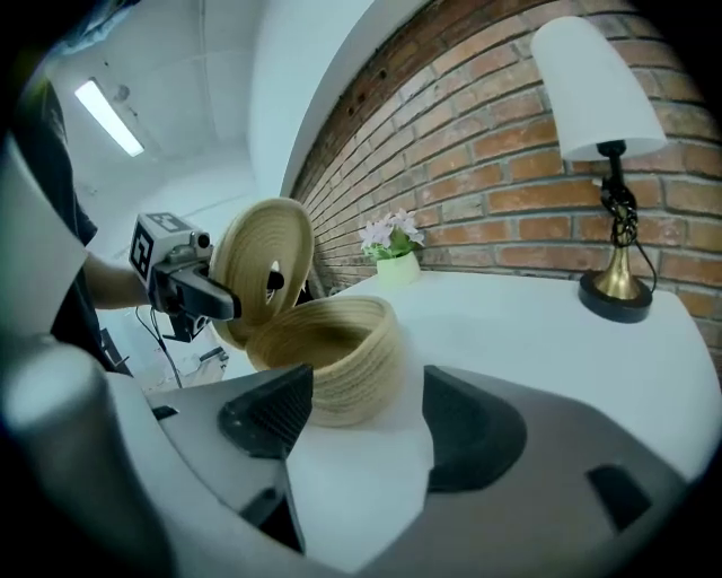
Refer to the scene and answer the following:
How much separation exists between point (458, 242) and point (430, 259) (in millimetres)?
112

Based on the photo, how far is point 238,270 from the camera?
0.170 meters

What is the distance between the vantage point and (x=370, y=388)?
0.436ft

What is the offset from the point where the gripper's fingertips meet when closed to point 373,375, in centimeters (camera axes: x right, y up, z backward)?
(1.5, -2.3, -2.6)

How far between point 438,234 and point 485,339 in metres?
0.334

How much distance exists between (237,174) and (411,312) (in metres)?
3.389

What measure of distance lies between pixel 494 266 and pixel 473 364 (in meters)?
0.287

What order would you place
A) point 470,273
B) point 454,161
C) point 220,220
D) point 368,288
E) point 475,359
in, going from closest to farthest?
1. point 475,359
2. point 454,161
3. point 470,273
4. point 368,288
5. point 220,220

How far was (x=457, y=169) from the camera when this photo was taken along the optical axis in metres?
0.324

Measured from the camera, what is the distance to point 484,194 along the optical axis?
303mm

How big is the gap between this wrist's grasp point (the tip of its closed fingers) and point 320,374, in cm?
3.1

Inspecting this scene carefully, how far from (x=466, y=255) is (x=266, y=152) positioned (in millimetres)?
1694

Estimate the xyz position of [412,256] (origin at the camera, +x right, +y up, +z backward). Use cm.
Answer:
(13.7, 8.0, -47.2)

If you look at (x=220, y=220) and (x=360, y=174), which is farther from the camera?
(x=220, y=220)

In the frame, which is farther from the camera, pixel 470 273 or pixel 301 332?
pixel 470 273

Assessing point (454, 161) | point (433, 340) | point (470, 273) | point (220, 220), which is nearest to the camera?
point (433, 340)

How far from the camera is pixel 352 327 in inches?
10.07

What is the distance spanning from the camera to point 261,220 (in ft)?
0.576

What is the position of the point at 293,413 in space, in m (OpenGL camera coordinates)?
(-0.034, -0.061, -0.066)

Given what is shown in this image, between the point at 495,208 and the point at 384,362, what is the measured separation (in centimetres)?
38.6

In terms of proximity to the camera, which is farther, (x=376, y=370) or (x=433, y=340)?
(x=433, y=340)

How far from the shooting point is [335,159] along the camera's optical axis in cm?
68.6

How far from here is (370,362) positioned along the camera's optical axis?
0.423 feet

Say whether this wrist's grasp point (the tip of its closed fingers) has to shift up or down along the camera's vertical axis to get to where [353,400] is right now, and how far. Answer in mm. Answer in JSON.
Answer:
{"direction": "down", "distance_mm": 46}

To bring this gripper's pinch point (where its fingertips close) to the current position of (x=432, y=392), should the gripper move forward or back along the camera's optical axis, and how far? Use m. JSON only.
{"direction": "back", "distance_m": 0.027}

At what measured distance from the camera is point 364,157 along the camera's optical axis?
1.777ft

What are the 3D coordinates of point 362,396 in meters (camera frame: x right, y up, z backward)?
(-0.001, -0.096, -0.131)
